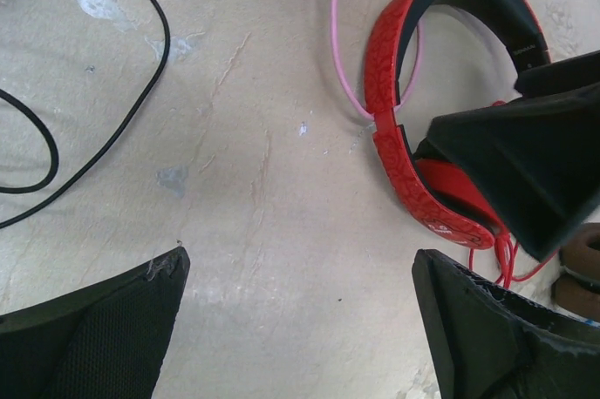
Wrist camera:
The TCP must translate sideways to align with the red headphones, by eight centimetres to the right.
The forward distance from the fingertips along the tool axis to the red headphones is eight centimetres.
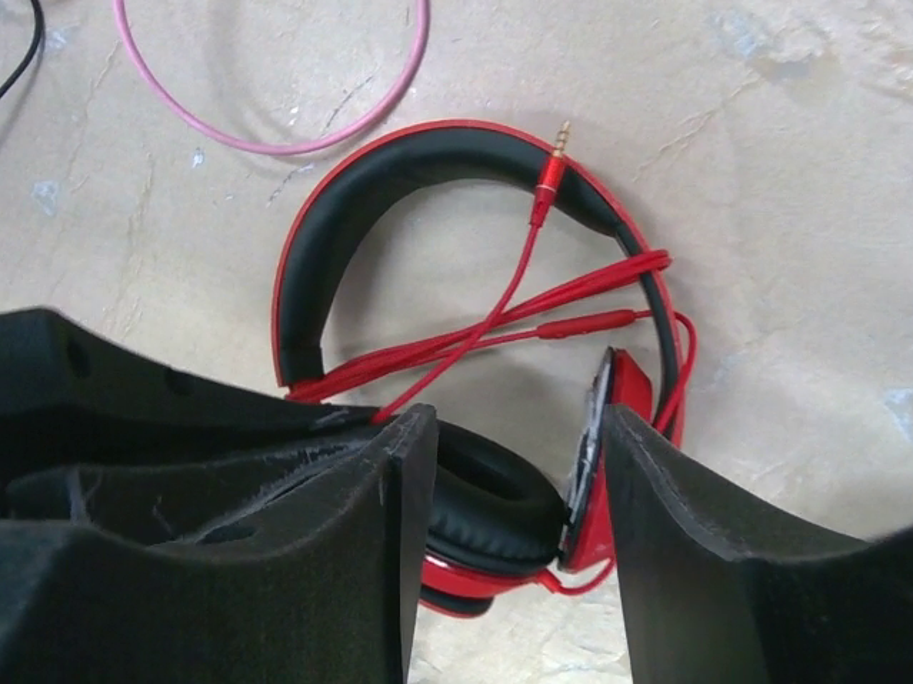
The forward distance from the fingertips along the tool axis to the black headphones is one centimetre.
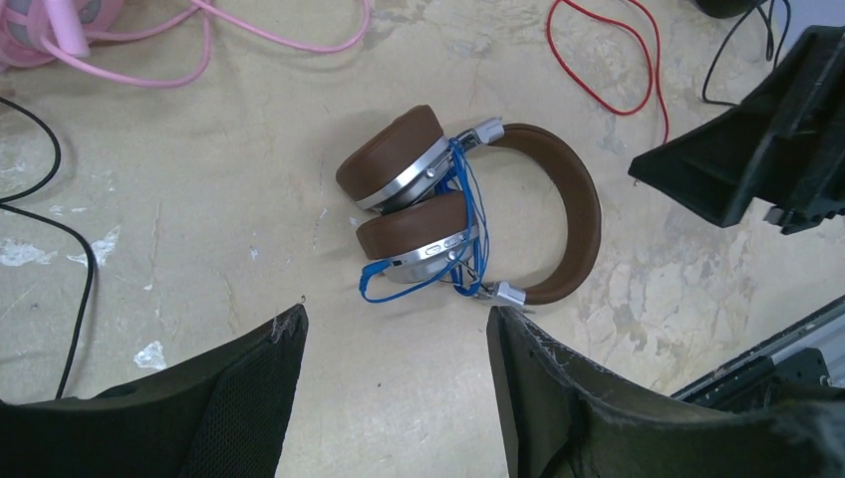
The forward distance from the fingertips along the tool axis to the pink headphones at (48, 44) is twelve centimetres.
